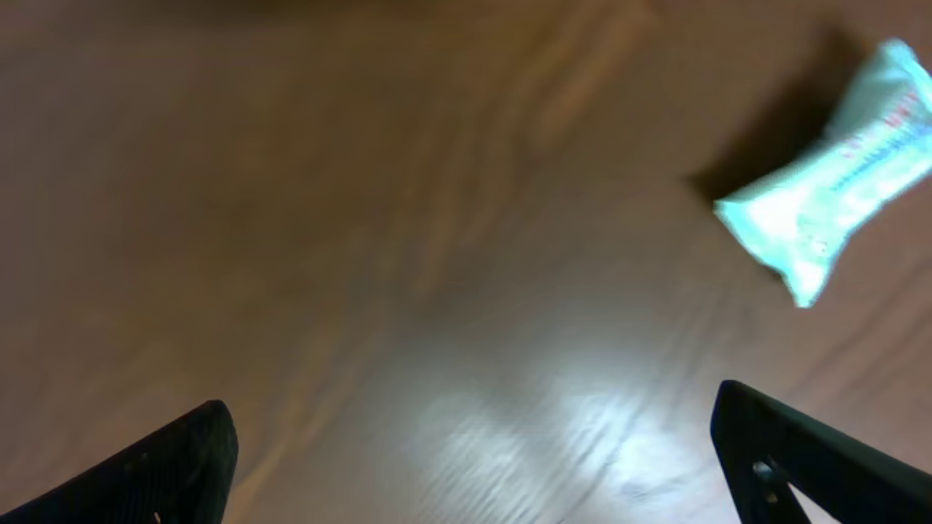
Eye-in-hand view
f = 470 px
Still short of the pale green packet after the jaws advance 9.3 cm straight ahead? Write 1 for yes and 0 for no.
1
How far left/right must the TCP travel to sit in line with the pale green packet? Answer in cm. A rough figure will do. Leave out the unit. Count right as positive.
+19
